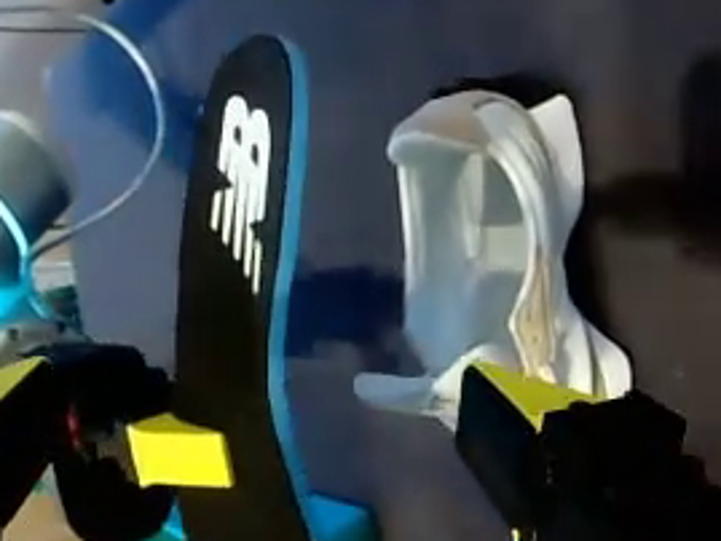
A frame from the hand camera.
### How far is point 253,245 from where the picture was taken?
16.5 centimeters or so.

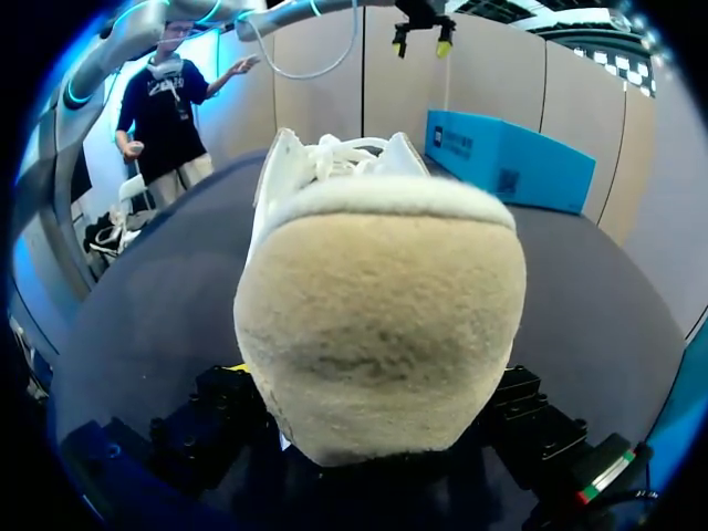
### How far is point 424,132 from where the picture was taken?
146.5 centimeters or so.

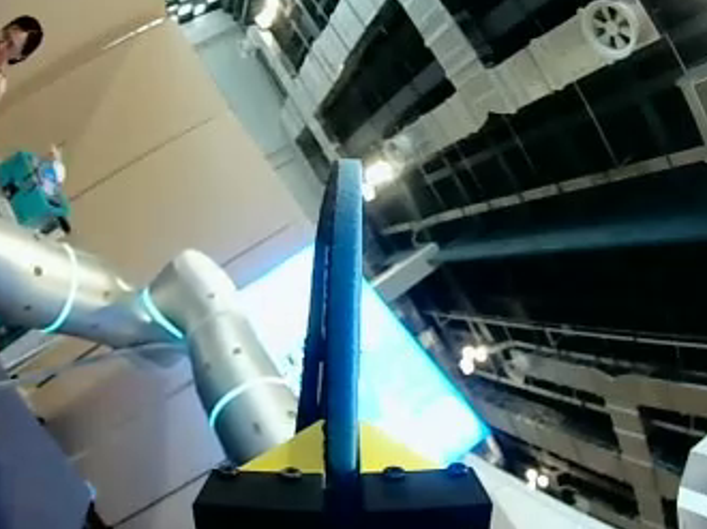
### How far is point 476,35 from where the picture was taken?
400.8 centimeters or so.

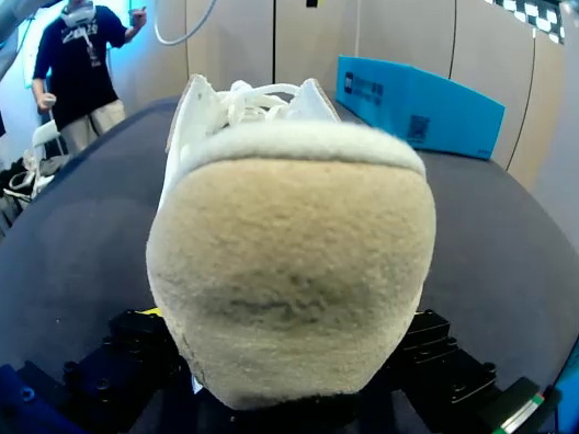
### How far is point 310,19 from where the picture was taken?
114.6 centimeters or so.

